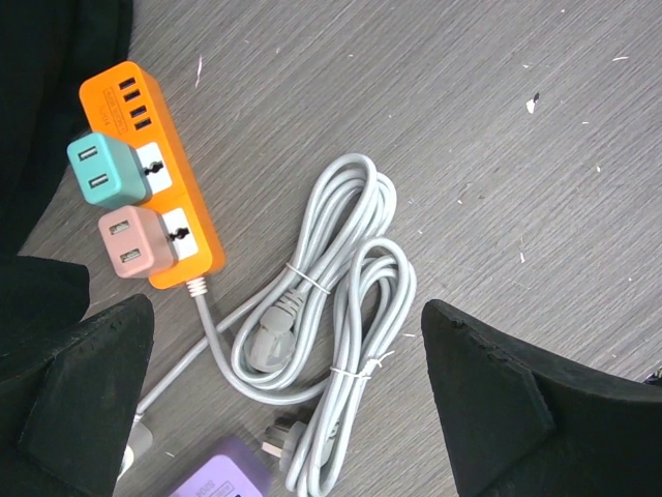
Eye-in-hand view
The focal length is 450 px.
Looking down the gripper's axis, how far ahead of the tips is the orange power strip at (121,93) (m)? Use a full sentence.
Projected onto the approach axis, the distance from the fingertips to the orange power strip at (121,93) comes to 0.201 m.
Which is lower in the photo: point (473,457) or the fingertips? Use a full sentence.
In the photo, point (473,457) appears lower than the fingertips.
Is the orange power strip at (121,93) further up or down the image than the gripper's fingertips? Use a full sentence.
In the image, the orange power strip at (121,93) appears further up.
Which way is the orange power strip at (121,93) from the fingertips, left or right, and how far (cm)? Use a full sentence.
The TCP must translate sideways to align with the orange power strip at (121,93), by 11.7 cm left.
